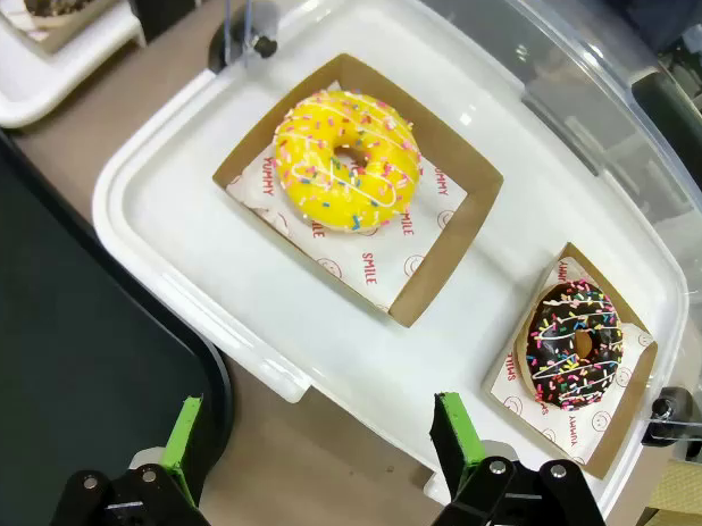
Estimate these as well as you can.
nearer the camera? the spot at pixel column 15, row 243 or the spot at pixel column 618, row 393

spot at pixel column 15, row 243

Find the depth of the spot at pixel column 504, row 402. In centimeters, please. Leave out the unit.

25.9

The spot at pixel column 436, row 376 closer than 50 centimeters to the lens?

yes

